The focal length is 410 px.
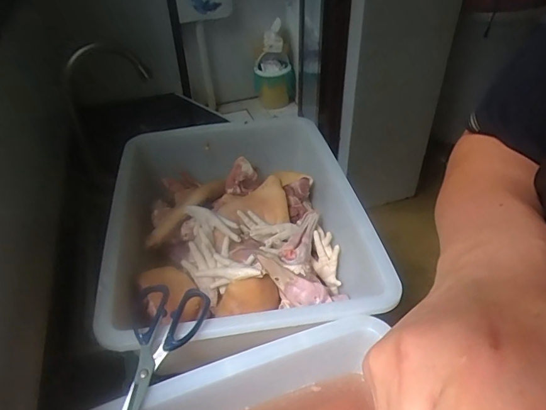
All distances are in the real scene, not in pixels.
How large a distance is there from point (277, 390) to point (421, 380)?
40.3 centimetres

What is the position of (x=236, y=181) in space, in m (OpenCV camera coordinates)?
(-0.074, -0.048, 0.839)

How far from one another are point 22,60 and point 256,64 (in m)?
1.642

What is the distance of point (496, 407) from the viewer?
0.111 metres

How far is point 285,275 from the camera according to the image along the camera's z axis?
617 mm

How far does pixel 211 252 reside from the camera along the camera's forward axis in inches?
25.78

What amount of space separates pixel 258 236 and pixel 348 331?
0.269 metres

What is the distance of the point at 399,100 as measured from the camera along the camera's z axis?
140.7 cm

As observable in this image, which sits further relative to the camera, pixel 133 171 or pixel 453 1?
pixel 453 1

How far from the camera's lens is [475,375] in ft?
0.385

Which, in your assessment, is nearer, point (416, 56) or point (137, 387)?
point (137, 387)

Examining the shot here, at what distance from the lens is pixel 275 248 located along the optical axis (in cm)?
70.7

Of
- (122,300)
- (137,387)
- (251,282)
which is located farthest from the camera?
(251,282)

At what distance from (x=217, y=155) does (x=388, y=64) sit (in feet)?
2.225

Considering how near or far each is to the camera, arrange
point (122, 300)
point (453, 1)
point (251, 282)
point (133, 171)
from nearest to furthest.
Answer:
point (122, 300) < point (251, 282) < point (133, 171) < point (453, 1)

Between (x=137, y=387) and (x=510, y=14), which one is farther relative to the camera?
(x=510, y=14)

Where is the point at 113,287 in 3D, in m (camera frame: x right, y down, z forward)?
(-0.208, 0.107, 0.540)

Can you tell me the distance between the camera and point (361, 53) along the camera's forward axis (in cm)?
116.8

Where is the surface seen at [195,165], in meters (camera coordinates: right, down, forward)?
(-0.170, -0.087, 0.901)

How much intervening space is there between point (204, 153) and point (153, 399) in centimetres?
56.5

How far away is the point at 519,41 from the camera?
4.217 ft

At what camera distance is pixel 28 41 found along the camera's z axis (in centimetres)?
77.2

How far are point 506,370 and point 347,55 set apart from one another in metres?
1.151
